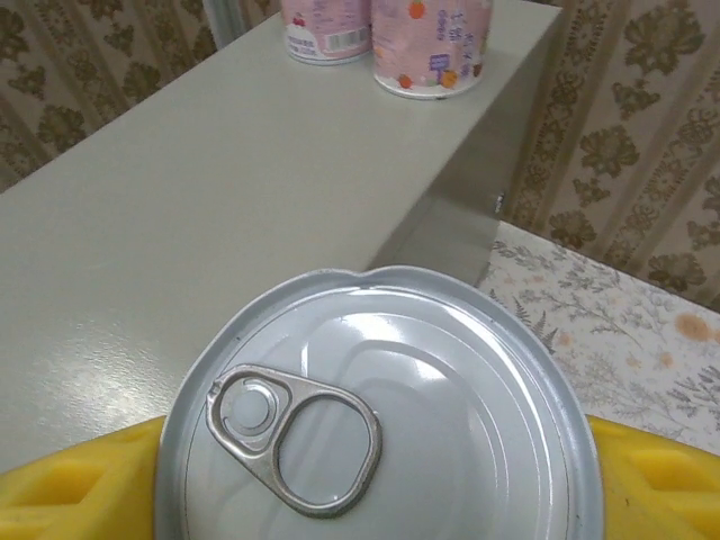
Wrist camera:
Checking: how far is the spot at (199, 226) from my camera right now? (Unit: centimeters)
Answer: 22.2 cm
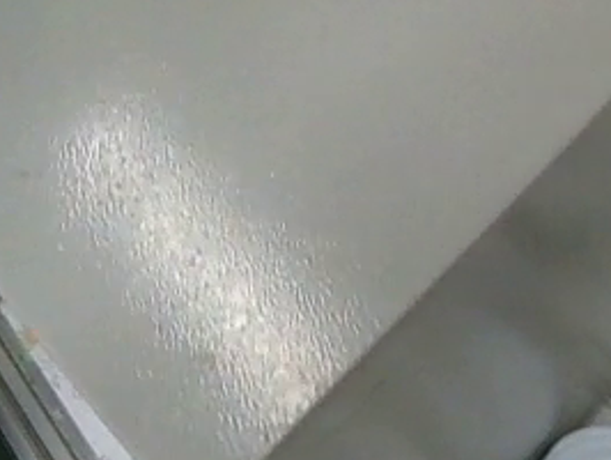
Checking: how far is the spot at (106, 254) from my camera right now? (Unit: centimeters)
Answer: 19.5 cm
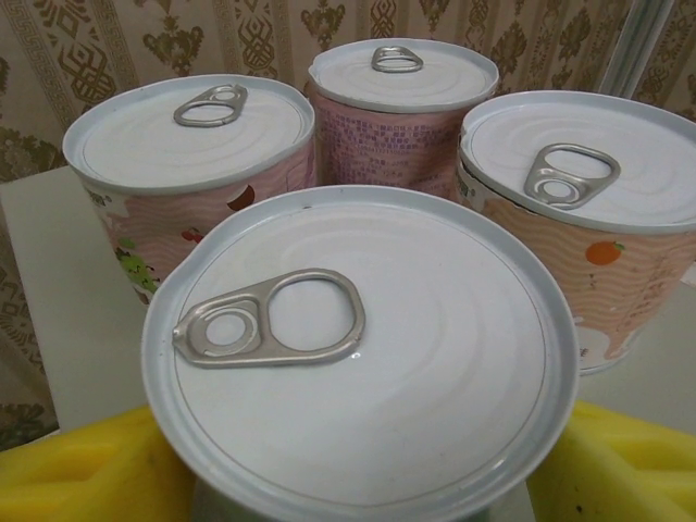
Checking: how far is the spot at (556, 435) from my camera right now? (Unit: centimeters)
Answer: 6.1 cm
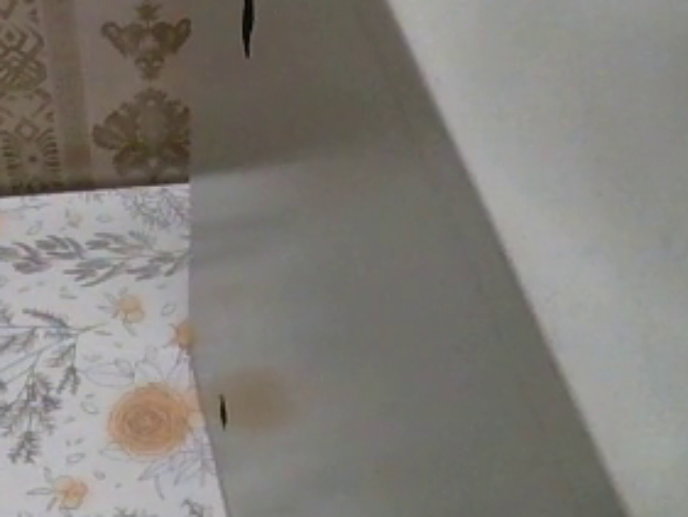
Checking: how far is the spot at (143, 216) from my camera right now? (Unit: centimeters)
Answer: 55.7 cm
